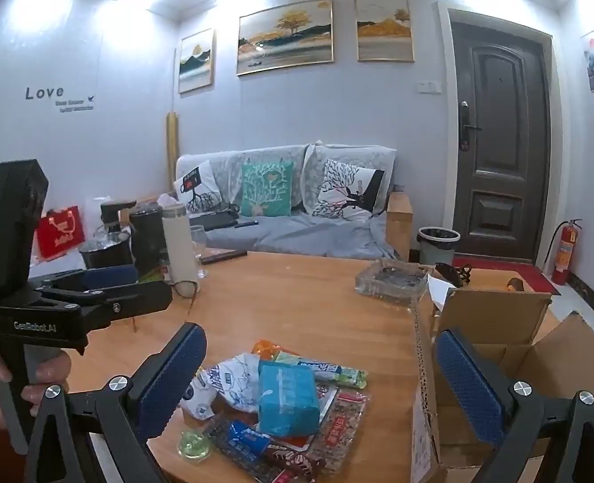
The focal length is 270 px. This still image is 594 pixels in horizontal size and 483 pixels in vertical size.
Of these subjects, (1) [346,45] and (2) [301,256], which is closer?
(2) [301,256]

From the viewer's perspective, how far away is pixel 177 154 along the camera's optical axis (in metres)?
2.242

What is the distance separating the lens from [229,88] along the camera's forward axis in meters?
1.938

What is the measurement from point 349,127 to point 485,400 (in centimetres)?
191.7

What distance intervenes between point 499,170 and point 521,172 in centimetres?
21.3

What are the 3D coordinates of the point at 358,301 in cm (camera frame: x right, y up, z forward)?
(13.1, -12.9, 56.6)

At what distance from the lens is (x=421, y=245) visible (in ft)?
5.137

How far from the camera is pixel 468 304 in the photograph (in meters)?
0.231

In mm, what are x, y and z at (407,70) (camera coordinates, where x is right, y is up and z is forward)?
(729, 1187, 1495)

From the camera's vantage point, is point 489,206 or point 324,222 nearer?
point 324,222

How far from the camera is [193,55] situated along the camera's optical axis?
192.2 centimetres

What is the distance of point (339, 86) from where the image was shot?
168.4cm

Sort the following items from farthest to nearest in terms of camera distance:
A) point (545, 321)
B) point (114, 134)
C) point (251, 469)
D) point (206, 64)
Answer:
1. point (206, 64)
2. point (114, 134)
3. point (545, 321)
4. point (251, 469)

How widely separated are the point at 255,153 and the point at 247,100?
485 mm

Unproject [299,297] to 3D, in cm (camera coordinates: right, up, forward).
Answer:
(0.5, -12.4, 59.6)

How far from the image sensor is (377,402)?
308mm

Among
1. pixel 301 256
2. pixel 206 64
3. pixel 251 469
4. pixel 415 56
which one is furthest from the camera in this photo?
pixel 206 64

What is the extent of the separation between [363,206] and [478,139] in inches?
43.63

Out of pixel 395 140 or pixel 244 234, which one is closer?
pixel 244 234

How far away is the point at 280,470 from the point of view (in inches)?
8.02

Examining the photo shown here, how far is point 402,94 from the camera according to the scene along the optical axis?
1.564 meters

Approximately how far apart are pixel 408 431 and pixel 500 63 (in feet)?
8.054

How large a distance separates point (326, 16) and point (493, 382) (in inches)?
88.52
